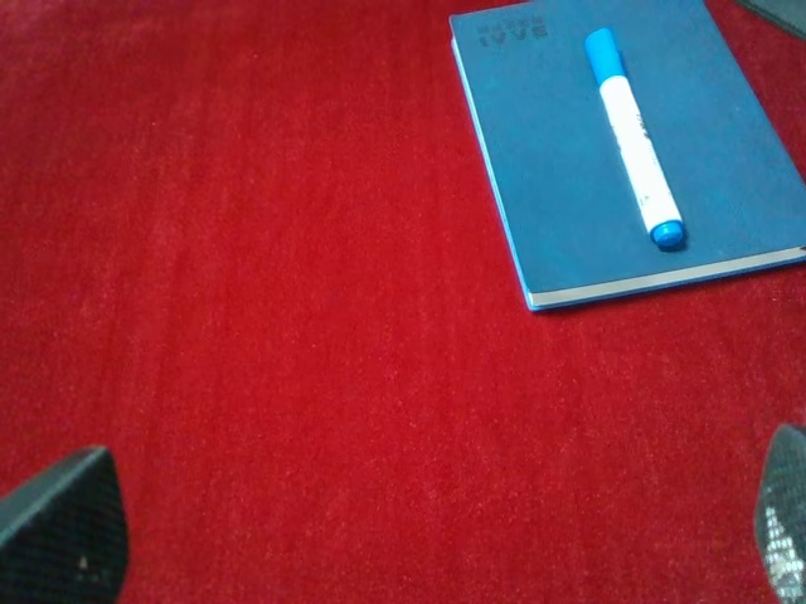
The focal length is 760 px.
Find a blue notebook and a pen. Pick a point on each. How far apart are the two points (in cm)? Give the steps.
Blue notebook: pixel (556, 203), depth ~ 40.1 cm
Pen: pixel (632, 139), depth ~ 39.9 cm
Offset across the image ~ 5.1 cm
Depth offset = 40.1 - 39.9 = 0.2 cm
Straight-line distance = sqrt(offset across the image**2 + depth offset**2) = sqrt(5.1**2 + 0.2**2) = 5.1 cm
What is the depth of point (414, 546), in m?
0.33
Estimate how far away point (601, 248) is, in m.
0.39
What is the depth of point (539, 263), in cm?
38.6
